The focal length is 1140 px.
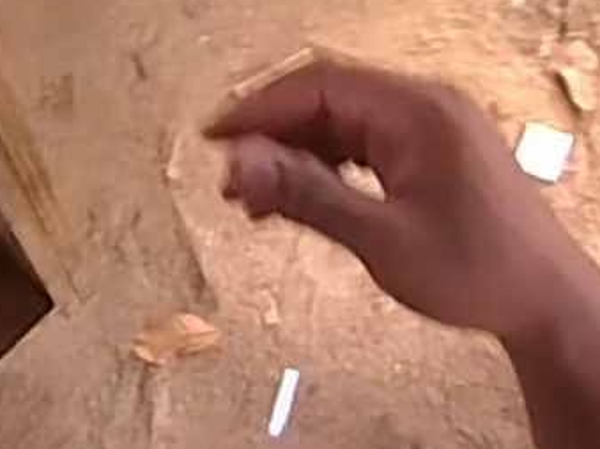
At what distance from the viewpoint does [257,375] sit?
152.9 cm

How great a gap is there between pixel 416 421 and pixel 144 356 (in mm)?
375

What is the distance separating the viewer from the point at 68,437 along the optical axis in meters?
1.488

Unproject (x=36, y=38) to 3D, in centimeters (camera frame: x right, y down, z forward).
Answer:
(-36.8, -25.9, 160.2)

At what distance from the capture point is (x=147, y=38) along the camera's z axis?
1.653 m

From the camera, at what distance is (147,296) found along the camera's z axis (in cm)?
155.8

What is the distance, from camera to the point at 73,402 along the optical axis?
59.02 inches

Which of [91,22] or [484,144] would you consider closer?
[484,144]

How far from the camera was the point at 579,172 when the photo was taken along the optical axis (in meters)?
1.628

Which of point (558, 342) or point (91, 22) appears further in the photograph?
point (91, 22)

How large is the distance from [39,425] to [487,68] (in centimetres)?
79.6

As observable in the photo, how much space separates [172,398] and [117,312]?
142 mm

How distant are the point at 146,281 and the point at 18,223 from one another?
0.988 meters

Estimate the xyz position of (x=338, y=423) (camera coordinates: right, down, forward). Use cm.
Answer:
(5.2, 26.6, 151.7)

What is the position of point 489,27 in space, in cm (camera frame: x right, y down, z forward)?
(26.8, -27.9, 167.5)

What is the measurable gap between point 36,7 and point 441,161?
4.463 ft

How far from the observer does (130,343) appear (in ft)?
5.004

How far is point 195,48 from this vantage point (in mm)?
1648

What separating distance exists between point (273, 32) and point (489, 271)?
1276 millimetres

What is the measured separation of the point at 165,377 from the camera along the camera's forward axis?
59.81 inches

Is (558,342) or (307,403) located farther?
(307,403)
